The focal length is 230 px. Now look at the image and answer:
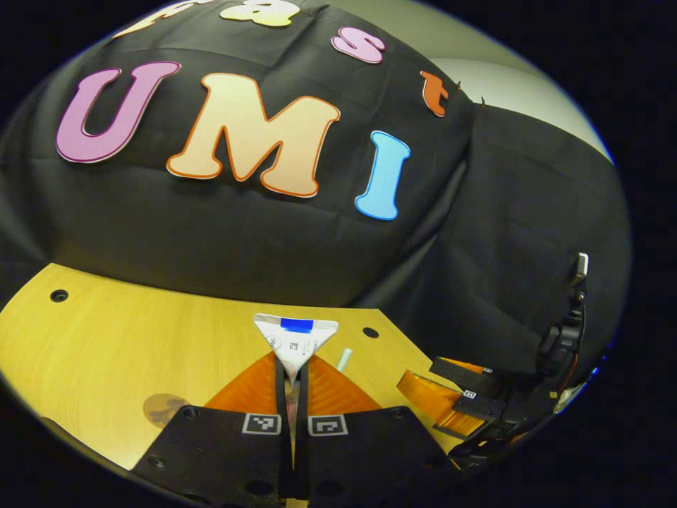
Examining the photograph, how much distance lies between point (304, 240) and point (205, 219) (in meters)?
0.246

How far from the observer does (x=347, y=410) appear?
0.243 feet

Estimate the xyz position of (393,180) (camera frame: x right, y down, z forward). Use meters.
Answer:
(0.166, -0.241, 0.616)

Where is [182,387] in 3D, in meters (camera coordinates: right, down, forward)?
(-0.228, 0.240, 0.227)

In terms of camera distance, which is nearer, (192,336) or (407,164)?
(192,336)

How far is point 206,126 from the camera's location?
32.6 cm

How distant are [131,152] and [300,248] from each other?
480 mm

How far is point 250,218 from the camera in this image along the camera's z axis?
18.37 inches

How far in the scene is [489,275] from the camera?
0.645m

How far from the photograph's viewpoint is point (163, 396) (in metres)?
0.188

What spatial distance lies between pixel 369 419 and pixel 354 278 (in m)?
0.636

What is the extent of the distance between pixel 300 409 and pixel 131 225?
1.675 feet

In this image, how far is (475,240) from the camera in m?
0.698

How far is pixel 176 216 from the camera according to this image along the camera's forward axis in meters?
0.378

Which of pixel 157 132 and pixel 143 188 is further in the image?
pixel 143 188

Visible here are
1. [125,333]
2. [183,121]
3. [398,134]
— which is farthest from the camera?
[398,134]

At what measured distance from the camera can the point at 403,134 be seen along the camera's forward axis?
0.583 m

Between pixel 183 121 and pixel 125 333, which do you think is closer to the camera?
pixel 125 333

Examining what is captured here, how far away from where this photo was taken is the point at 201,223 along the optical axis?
41.4 cm

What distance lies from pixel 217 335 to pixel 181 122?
508mm

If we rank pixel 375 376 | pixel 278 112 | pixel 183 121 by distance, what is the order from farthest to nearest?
1. pixel 375 376
2. pixel 278 112
3. pixel 183 121

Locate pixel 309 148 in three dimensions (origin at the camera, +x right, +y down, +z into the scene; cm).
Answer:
(-5.5, -27.5, 46.3)

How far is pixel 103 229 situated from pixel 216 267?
0.307 meters
